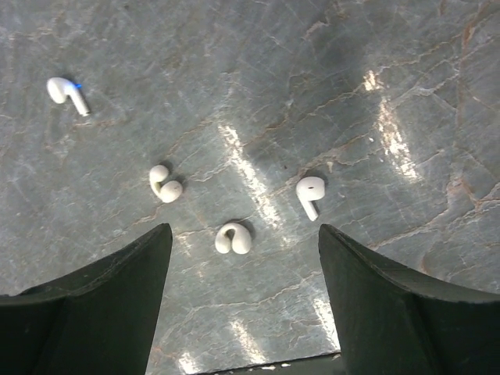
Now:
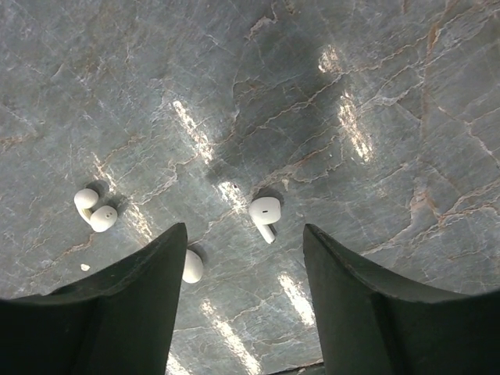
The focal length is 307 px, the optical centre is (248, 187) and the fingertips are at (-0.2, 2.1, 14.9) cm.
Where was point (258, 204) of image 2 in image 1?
[304, 182]
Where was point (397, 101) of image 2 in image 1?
[434, 92]
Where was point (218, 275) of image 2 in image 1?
[264, 251]
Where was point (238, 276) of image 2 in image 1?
[282, 253]
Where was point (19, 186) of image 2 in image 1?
[105, 162]
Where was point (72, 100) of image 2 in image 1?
[157, 90]
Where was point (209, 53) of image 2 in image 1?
[271, 51]
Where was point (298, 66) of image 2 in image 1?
[345, 61]
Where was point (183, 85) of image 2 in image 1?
[247, 78]
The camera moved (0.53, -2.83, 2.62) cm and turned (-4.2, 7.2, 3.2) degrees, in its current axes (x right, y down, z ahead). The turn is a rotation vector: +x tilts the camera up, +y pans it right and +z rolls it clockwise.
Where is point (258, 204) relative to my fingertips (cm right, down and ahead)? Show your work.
Match in image 1: (304, 182)
Lens distortion: small
Without the rotation = (304, 182) rotated by (4.2, -7.2, -3.2) degrees = (264, 158)
Disparity in y = 158 - 204 = -46 px
Pixels from centre = 158 - 187 = -29 px
Depth = (focal length * move down - pixels from centre * move ahead) / disparity = (307 * (-2.83) - (-29) * 2.62) / (-46) = (-868.81 - (-75.98)) / (-46) = -792.83 / (-46) = 17.2 cm
Right of the camera = (x - centre x) * depth / focal length = (258 - 248) * 17.2 / 307 = 0.6 cm
Down from the camera = (y - centre y) * depth / focal length = (204 - 187) * 17.2 / 307 = 1.0 cm
From the fingertips = (right, down, depth) - fingertips = (0.6, 1.0, 17.2) - (-0.2, 2.1, 14.9) = (0.8, -1.1, 2.3) cm
Would closing now pinch that exact spot? no
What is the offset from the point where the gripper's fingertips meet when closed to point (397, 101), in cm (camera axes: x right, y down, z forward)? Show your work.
Match in image 1: (434, 92)
Lens distortion: small
Without the rotation = (434, 92) rotated by (4.2, -7.2, -3.2) degrees = (383, 65)
Disparity in y = 65 - 101 = -36 px
Pixels from centre = 65 - 187 = -122 px
Depth = (focal length * move down - pixels from centre * move ahead) / disparity = (307 * (-2.83) - (-122) * 2.62) / (-36) = (-868.81 - (-319.64)) / (-36) = -549.17 / (-36) = 15.3 cm
Right of the camera = (x - centre x) * depth / focal length = (397 - 248) * 15.3 / 307 = 7.4 cm
Down from the camera = (y - centre y) * depth / focal length = (101 - 187) * 15.3 / 307 = -4.3 cm
From the fingertips = (right, down, depth) - fingertips = (7.4, -4.3, 15.3) - (-0.2, 2.1, 14.9) = (7.6, -6.4, 0.4) cm
Would closing now pinch that exact spot? no
